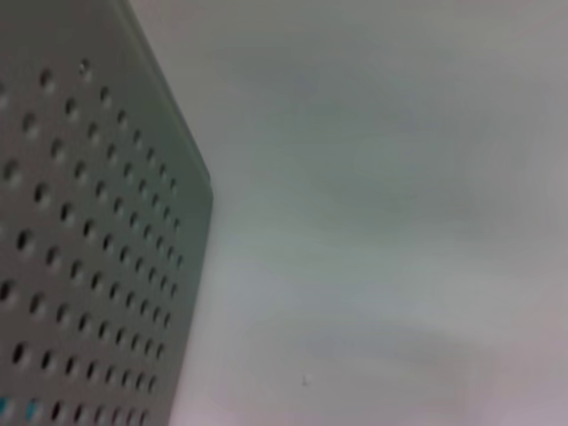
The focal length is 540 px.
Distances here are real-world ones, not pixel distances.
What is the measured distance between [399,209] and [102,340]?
133 mm

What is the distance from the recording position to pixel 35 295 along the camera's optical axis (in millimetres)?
112

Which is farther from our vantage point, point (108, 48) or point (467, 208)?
point (467, 208)

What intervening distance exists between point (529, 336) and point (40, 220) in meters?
0.172

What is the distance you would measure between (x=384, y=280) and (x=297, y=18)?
138mm

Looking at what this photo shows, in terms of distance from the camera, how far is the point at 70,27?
0.114 m

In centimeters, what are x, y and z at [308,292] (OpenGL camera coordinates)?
(1.2, -3.1, -21.7)

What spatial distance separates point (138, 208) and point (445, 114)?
14.6 cm

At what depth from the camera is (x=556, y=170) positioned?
8.73 inches

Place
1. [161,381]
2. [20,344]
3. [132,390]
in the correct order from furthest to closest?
[161,381] > [132,390] > [20,344]

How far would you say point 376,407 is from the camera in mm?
199

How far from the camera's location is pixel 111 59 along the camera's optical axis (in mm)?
132

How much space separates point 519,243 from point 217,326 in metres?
0.123

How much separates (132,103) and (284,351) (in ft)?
0.372

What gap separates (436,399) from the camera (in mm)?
197

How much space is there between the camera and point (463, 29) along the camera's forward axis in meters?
0.252

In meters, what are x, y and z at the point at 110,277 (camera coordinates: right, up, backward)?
(-0.043, -0.016, -0.141)

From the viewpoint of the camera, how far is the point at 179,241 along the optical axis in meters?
0.187

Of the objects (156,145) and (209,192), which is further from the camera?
(209,192)

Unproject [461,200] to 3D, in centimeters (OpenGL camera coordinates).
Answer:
(7.5, 0.7, -22.3)

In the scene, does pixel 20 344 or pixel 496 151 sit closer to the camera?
pixel 20 344

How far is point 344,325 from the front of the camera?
21.1 centimetres

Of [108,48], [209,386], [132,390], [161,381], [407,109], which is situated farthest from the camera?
[407,109]
